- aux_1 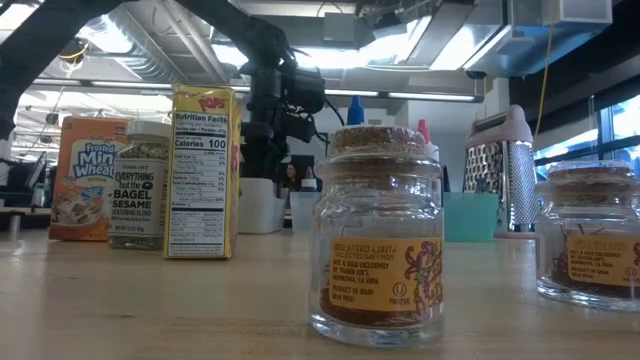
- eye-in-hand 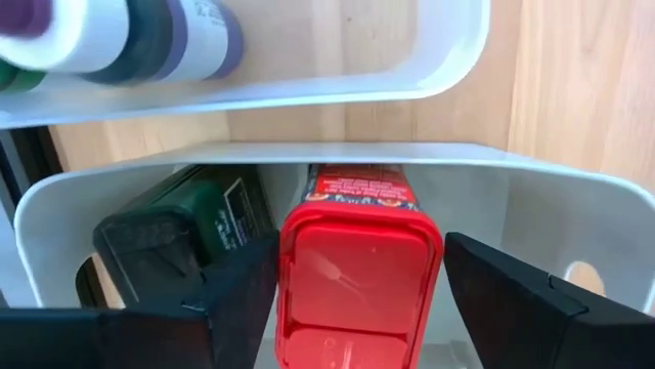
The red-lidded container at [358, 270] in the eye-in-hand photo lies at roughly 9.5 centimeters from the camera.
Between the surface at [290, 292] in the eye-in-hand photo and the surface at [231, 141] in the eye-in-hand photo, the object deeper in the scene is the surface at [231, 141] in the eye-in-hand photo.
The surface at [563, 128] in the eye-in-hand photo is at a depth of 16.1 centimeters.
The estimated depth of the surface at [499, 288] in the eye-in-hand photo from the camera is 7.6 centimeters.
